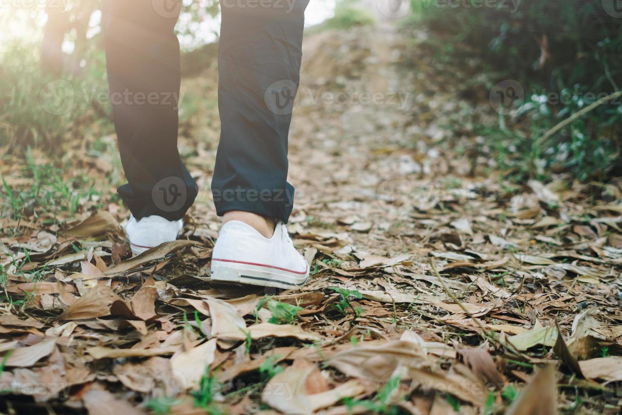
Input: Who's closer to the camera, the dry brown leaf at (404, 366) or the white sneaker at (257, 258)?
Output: dry brown leaf
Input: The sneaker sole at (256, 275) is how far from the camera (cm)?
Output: 68.2
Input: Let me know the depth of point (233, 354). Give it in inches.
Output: 22.1
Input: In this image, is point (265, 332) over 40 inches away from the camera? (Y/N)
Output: N
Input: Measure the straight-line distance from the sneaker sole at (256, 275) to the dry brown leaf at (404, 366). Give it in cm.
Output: 24.9
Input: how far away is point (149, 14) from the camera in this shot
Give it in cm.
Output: 73.5
